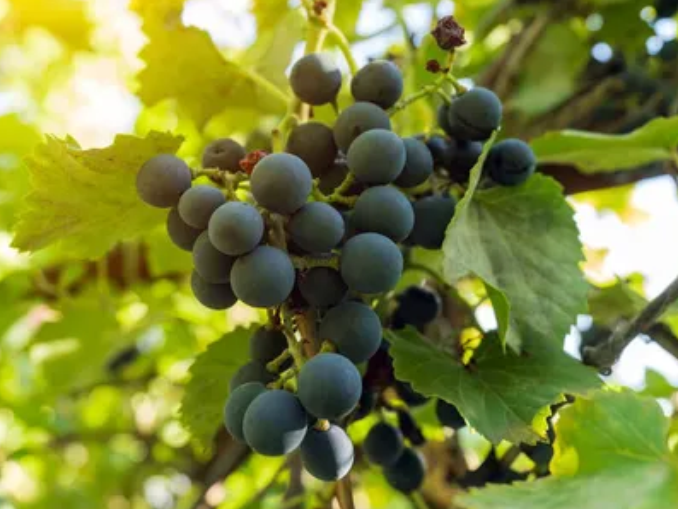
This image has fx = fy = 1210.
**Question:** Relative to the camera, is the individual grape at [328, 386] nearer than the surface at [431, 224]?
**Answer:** yes

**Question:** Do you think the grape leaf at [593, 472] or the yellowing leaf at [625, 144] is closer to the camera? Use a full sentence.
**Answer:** Of the grape leaf at [593, 472] and the yellowing leaf at [625, 144], the lower depth value goes to the grape leaf.

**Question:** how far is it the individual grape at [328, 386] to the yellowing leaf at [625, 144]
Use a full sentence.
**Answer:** The individual grape at [328, 386] and the yellowing leaf at [625, 144] sit about 16.0 centimetres from each other.

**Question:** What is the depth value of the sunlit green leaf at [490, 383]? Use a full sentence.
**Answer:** From the viewpoint of this photo, the sunlit green leaf at [490, 383] is 33.9 centimetres away.

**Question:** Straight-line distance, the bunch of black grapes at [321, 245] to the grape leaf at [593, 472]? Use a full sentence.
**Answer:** The real-world distance between the bunch of black grapes at [321, 245] and the grape leaf at [593, 472] is approximately 8.7 centimetres.

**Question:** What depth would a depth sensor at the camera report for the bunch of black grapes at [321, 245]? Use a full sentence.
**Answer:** The distance between the lens and the bunch of black grapes at [321, 245] is 30.9 centimetres.

